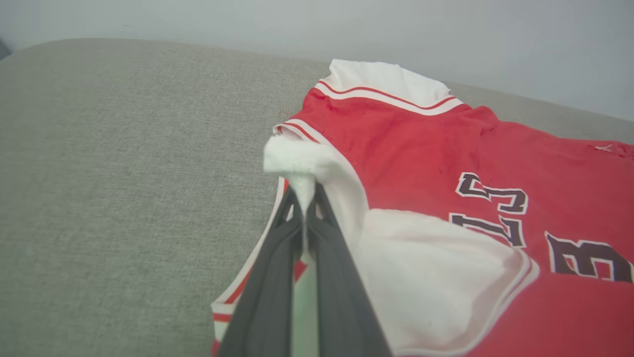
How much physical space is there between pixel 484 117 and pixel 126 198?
336mm

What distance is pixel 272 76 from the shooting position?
283mm

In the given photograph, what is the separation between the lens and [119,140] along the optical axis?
0.19m

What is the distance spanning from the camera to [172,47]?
30.2cm

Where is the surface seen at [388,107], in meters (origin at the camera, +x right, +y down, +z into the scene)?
(0.071, -0.060, 0.240)

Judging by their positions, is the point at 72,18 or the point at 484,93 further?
the point at 72,18

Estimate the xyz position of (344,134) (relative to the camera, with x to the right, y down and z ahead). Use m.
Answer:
(0.026, -0.031, 0.217)

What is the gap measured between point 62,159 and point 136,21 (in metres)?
0.39

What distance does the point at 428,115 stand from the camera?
0.25 metres

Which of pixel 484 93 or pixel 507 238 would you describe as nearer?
pixel 507 238

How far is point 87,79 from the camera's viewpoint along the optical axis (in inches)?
9.31

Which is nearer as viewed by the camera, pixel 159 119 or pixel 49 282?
pixel 49 282

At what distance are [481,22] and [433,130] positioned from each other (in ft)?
1.18

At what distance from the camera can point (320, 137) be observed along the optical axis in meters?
0.21

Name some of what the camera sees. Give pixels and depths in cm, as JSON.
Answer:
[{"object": "bare pale wall", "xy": [446, 29], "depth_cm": 44.5}]

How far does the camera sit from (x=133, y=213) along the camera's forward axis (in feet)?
0.52

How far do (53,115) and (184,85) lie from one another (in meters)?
0.11

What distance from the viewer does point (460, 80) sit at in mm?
527
